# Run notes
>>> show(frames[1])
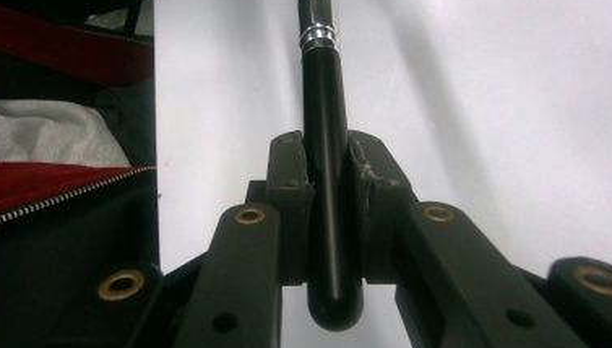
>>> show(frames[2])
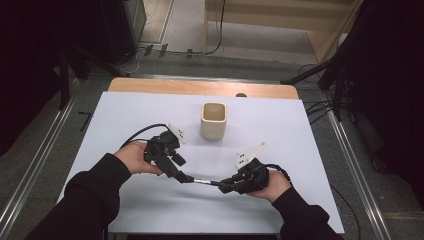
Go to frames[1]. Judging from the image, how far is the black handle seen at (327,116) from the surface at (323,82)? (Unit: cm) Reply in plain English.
It comes to 1.0 cm.
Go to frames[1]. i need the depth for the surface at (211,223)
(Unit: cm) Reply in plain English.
Roughly 18.0 cm.
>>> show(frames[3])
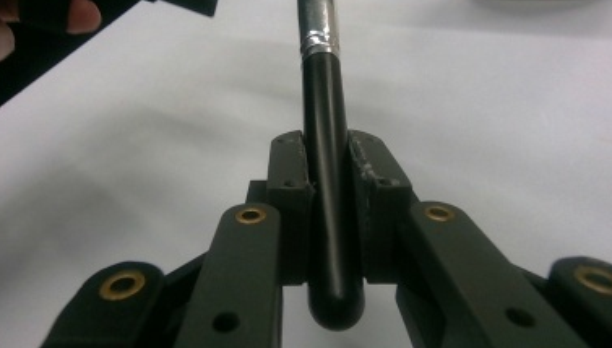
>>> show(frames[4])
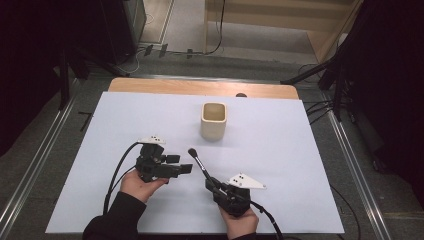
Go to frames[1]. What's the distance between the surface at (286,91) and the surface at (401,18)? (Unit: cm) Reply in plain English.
7.6 cm or so.
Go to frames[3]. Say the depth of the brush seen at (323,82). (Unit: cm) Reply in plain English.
The depth is 9.0 cm.
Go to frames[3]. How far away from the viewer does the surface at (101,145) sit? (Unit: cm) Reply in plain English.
Roughly 25.0 cm.
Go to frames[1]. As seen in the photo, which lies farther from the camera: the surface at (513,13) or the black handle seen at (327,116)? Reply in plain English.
The surface at (513,13) sits farther back.
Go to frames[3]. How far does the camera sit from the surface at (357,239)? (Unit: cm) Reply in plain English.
Roughly 8.4 cm from the viewpoint.
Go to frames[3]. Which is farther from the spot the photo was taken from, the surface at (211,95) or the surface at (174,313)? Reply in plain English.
The surface at (211,95) is further away.
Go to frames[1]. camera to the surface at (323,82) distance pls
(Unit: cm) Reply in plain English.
Around 8.9 cm.
